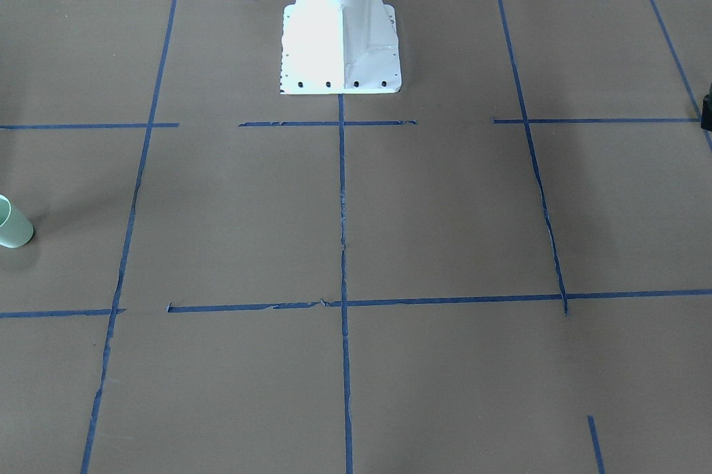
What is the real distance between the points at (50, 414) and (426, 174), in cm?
77.2
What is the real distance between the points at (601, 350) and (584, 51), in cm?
72.5
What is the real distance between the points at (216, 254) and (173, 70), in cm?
46.6
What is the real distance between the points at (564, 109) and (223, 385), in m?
0.897
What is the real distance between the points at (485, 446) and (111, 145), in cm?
90.9
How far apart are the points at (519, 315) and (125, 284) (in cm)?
70.8
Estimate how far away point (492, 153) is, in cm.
97.7
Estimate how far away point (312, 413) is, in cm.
75.7
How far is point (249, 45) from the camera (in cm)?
107.3
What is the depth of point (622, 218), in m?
0.931
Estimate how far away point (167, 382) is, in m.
0.769
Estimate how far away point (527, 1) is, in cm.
117.9
